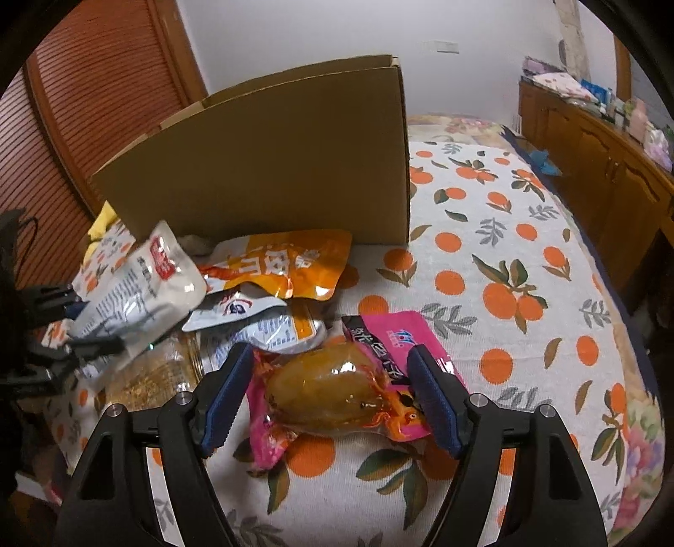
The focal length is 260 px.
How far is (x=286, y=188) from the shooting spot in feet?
0.524

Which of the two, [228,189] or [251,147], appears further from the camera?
[228,189]

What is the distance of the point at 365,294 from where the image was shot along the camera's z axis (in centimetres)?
16.2

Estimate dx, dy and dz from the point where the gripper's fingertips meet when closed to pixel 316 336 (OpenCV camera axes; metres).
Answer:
(-0.008, -0.006, 0.005)

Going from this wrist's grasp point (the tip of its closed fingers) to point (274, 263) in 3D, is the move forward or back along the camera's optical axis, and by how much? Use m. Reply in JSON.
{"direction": "forward", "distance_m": 0.030}

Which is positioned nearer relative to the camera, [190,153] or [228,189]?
[190,153]

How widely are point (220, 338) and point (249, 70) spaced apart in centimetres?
223.1

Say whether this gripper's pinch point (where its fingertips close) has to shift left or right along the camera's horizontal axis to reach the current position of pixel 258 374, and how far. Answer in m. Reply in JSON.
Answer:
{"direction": "left", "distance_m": 0.036}

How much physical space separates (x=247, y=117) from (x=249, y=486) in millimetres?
199

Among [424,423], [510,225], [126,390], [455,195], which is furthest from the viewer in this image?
[455,195]

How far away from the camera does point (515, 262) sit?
0.494 feet

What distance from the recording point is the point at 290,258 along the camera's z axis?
0.516ft

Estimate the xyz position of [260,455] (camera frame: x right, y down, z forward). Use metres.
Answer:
(-0.033, 0.084, 0.098)

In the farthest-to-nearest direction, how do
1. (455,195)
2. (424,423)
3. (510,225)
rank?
(455,195) > (510,225) > (424,423)

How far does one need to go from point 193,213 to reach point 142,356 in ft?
0.402

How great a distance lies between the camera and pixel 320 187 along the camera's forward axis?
15.4 centimetres

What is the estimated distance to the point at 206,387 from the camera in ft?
0.258

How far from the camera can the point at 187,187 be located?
16.9cm

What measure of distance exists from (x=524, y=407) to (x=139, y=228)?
1.182 feet

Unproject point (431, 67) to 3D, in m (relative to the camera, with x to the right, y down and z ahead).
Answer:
(0.737, -1.536, 1.302)

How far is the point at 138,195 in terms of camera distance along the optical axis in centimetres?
18.3

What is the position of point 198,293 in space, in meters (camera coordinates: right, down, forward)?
(-0.085, 0.009, 0.152)

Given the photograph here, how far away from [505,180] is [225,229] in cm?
27.8

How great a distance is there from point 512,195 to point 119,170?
36.5 centimetres

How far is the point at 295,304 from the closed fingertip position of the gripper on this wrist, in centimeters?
3.5

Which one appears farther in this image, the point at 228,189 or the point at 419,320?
the point at 228,189

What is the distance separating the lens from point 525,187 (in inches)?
7.80
